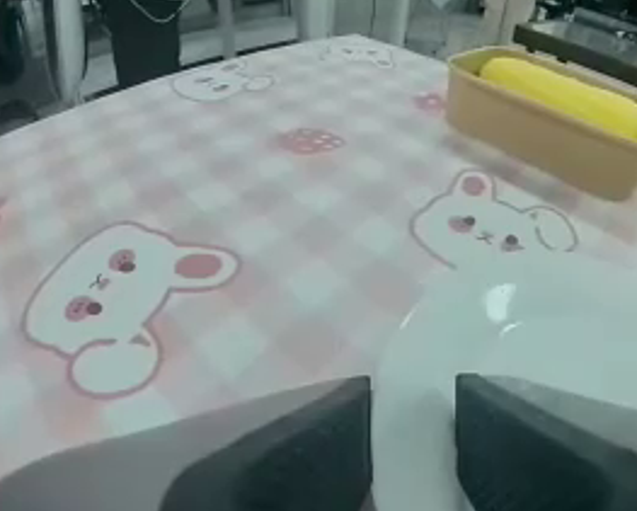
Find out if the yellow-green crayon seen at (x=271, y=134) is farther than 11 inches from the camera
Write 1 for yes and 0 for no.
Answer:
Yellow-green crayon not found.
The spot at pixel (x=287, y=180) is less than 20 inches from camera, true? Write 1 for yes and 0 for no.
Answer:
1
